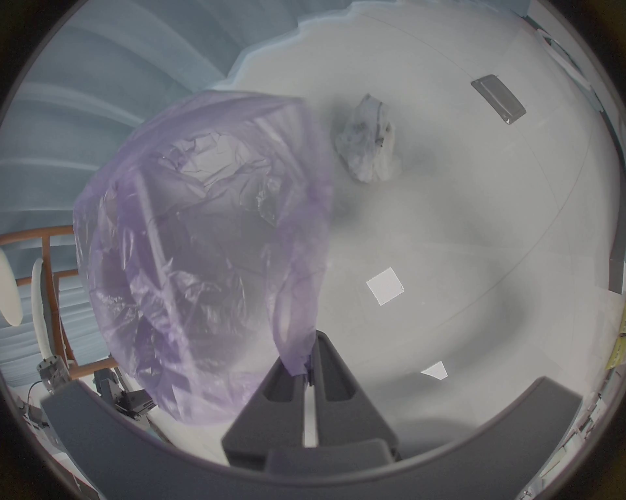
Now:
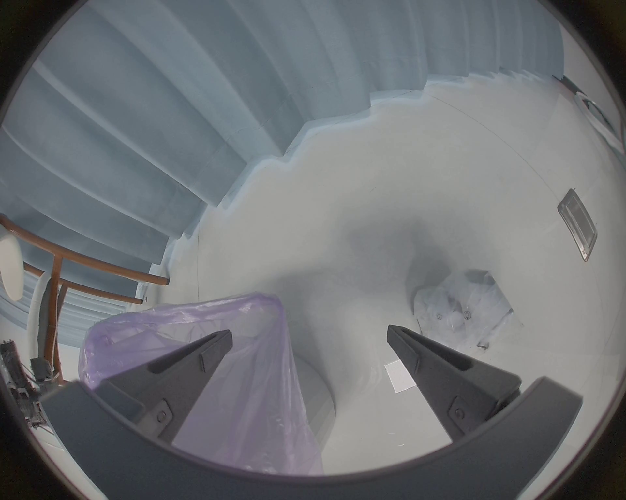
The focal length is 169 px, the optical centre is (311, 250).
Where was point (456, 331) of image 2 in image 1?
[362, 142]
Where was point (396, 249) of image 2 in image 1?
[320, 117]
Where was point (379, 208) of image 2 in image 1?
[306, 95]
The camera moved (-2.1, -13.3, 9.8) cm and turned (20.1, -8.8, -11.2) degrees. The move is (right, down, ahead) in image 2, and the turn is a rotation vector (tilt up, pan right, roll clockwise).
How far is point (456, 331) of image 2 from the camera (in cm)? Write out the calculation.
Match in image 1: (362, 142)
Lens distortion: too large to triangulate
Estimated depth ≈ 12.5 cm
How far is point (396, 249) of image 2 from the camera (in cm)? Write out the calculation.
Match in image 1: (320, 117)
Lens distortion: too large to triangulate
Estimated depth ≈ 23.0 cm
